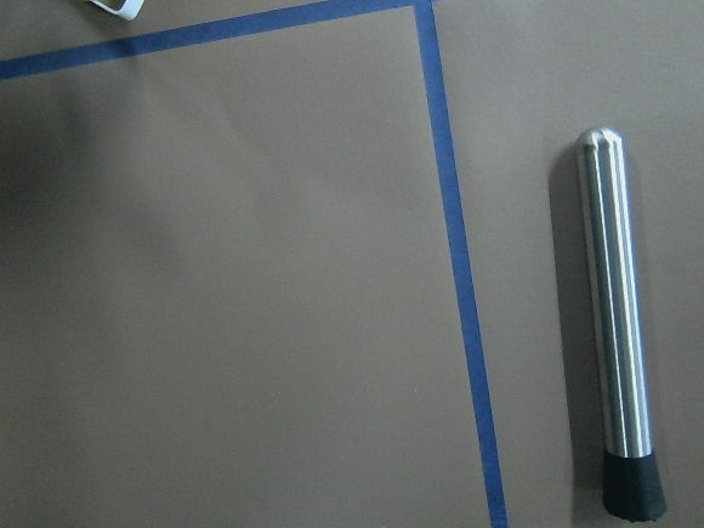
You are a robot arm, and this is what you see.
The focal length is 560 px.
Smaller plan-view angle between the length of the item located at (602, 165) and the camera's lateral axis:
82 degrees
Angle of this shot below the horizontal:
80 degrees
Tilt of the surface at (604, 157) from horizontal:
7 degrees
